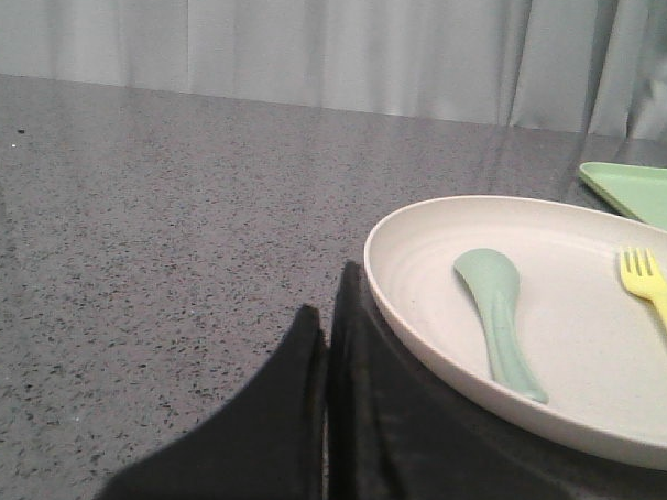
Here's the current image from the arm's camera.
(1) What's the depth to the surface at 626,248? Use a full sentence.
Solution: Looking through the camera, the surface at 626,248 is about 35.5 cm away.
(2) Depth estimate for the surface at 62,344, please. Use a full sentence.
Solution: Looking through the camera, the surface at 62,344 is about 24.4 cm away.
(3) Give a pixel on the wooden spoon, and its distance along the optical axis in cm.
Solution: I can't answer that: there isn't a wooden spoon in the photo.
